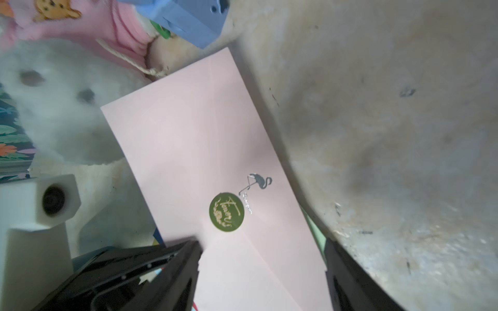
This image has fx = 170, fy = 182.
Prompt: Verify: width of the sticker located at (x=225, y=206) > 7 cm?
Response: Nope.

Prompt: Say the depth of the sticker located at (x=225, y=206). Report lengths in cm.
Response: The camera sees the sticker located at (x=225, y=206) at a depth of 13.7 cm.

